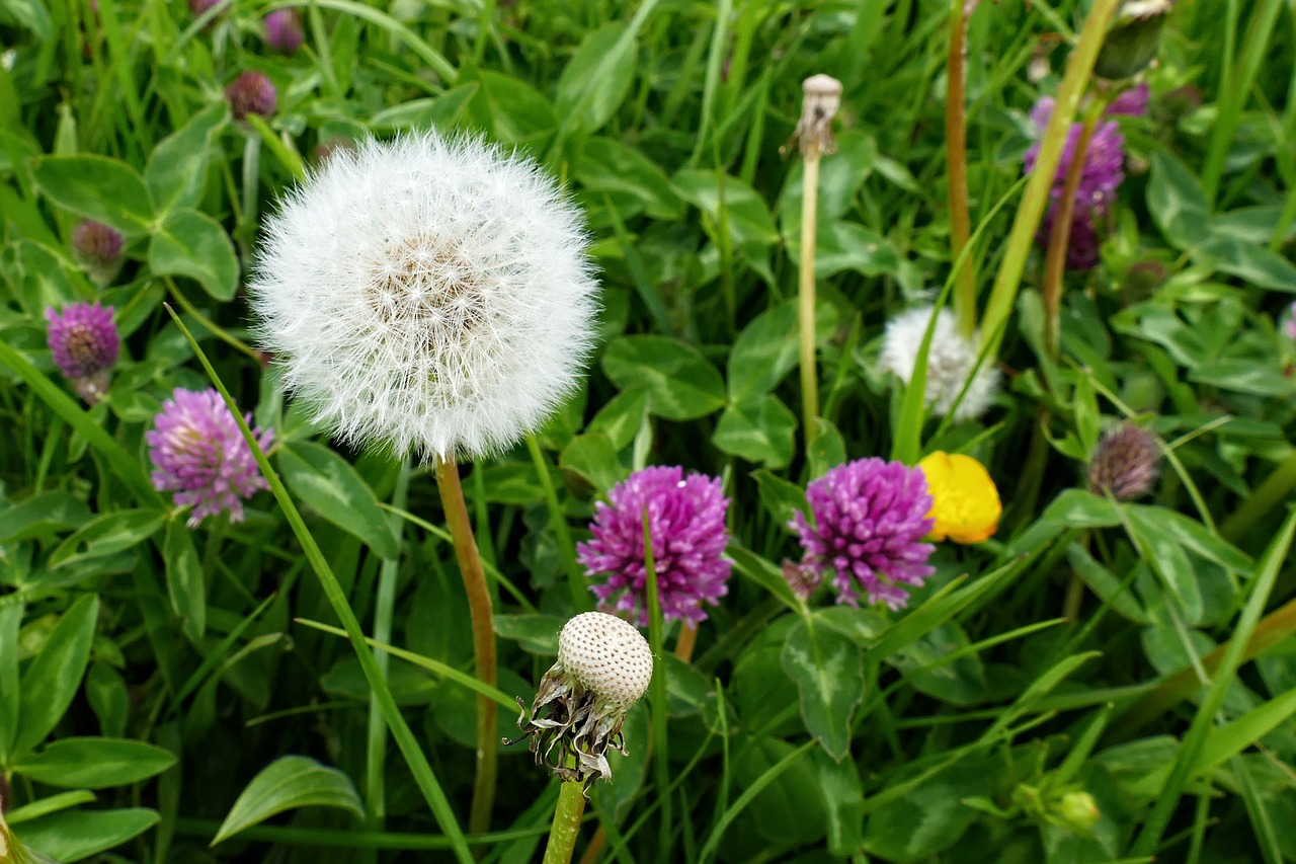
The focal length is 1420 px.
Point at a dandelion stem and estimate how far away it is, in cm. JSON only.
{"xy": [480, 640], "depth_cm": 22.6}
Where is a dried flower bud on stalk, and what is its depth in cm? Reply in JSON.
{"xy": [587, 697], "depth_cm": 17.3}
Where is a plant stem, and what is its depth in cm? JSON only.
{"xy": [384, 660], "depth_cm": 25.0}
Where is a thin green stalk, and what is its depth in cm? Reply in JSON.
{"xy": [348, 625], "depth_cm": 20.0}
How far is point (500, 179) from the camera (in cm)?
22.4
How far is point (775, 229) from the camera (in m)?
0.325
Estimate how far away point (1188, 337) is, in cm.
32.4
